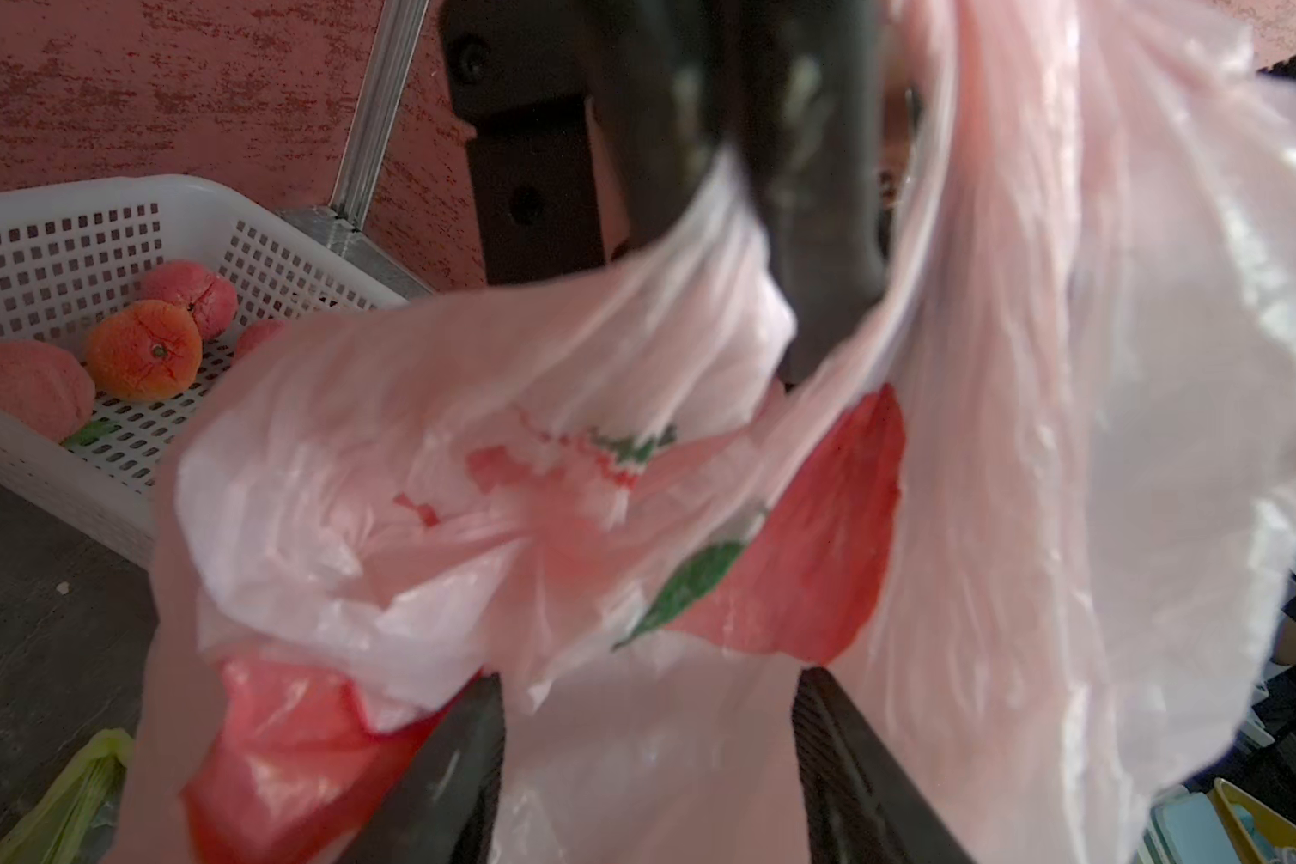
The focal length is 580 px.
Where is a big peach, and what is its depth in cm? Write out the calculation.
Location: (143, 351)
Edge pixels: (143, 301), (143, 402)
Span in the image = 402 − 301 = 101 px
True span ≈ 6.6 cm
Distance from the camera = focal length × true span ÷ span in the image = 580 × 6.6 ÷ 101 = 37.9 cm
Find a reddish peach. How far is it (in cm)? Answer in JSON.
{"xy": [23, 377], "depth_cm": 32.9}
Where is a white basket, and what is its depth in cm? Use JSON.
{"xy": [29, 262], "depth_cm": 38.2}
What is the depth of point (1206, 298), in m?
0.081
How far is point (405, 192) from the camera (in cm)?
79.4
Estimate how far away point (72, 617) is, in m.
0.318
